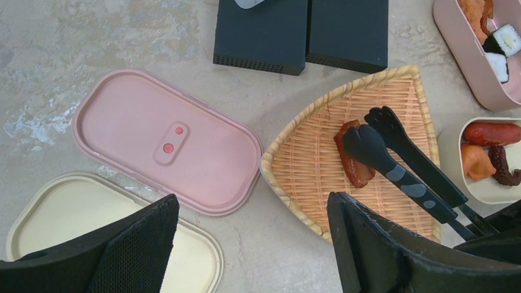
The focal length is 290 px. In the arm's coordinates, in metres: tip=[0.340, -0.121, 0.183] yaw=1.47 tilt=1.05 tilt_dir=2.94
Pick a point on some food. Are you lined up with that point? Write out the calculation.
Food: pixel (483, 134)
Going straight down, the gripper lands at: (234, 202)
Gap right in the image ≈ 0.289 m
Gap up in the image ≈ 0.082 m
Image right, in the arm's axes = (cos(yaw), sin(yaw)) = (cos(1.47), sin(1.47)) = (0.101, 0.995)
Image up, in the arm's axes = (-sin(yaw), cos(yaw)) = (-0.995, 0.101)
Move = gap right × image right + gap up × image up = 0.289 × (0.101, 0.995) + 0.082 × (-0.995, 0.101) = (-0.052, 0.296) m
Target = tip + move = (0.340, -0.121) + (-0.052, 0.296) = (0.288, 0.175) m
Length of the move = √((-0.052)² + 0.296²) = 0.301 m
Lined up (within 0.02 m)? 0.301 ≥ 0.02, so no
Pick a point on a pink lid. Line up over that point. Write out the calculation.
Pink lid: pixel (149, 130)
Going straight down, the gripper lands at: (234, 202)
Gap right in the image ≈ -0.089 m
Gap up in the image ≈ 0.070 m
Image right, in the arm's axes = (cos(yaw), sin(yaw)) = (cos(1.47), sin(1.47)) = (0.101, 0.995)
Image up, in the arm's axes = (-sin(yaw), cos(yaw)) = (-0.995, 0.101)
Move = gap right × image right + gap up × image up = -0.089 × (0.101, 0.995) + 0.070 × (-0.995, 0.101) = (-0.079, -0.081) m
Target = tip + move = (0.340, -0.121) + (-0.079, -0.081) = (0.261, -0.202) m
Length of the move = √((-0.079)² + (-0.081)²) = 0.113 m
Already lined up (within 0.02 m)? 0.113 ≥ 0.02, so no
